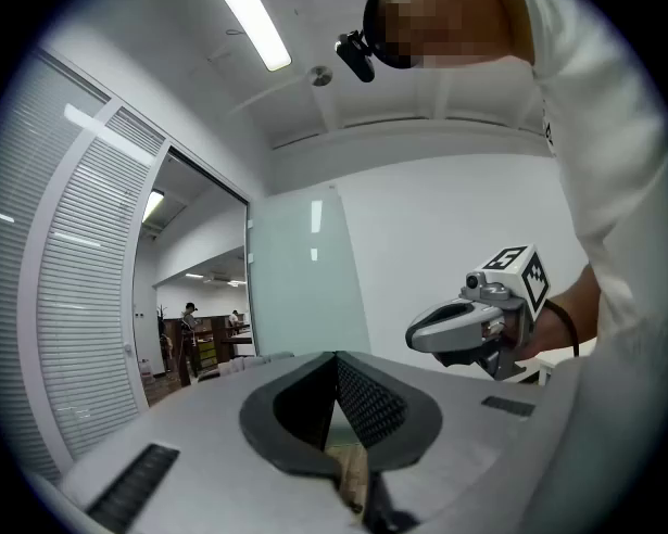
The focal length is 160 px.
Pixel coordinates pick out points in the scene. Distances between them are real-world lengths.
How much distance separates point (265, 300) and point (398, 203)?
157.4 centimetres

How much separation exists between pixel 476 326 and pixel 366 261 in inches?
54.43

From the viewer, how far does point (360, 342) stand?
4.333 ft

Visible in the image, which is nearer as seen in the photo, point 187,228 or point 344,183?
point 344,183

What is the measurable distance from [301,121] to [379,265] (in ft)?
8.345

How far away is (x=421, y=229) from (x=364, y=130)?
5.762ft

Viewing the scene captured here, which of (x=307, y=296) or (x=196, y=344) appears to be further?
(x=196, y=344)

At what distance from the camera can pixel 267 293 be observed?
4.678 feet

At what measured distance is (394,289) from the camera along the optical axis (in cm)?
138.8

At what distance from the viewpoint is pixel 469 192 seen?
1354 millimetres

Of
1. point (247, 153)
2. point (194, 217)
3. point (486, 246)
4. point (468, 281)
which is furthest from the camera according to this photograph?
point (194, 217)

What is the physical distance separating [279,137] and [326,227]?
2.135m

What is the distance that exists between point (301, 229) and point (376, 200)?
2.647 feet

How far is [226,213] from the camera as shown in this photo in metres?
2.405

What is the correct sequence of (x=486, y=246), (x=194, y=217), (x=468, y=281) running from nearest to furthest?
(x=468, y=281), (x=486, y=246), (x=194, y=217)

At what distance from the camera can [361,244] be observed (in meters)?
1.520

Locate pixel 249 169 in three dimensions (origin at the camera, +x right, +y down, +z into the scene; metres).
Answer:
(-1.000, -1.152, 1.654)

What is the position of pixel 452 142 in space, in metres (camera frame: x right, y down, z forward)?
(1.565, -1.655, 1.583)

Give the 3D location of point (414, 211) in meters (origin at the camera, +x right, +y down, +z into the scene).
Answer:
(0.782, -0.547, 1.464)

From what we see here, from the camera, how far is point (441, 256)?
1.332 metres

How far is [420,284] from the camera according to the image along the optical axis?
134.0 cm

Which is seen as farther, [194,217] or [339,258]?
[194,217]

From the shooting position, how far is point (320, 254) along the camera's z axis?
146.0 cm
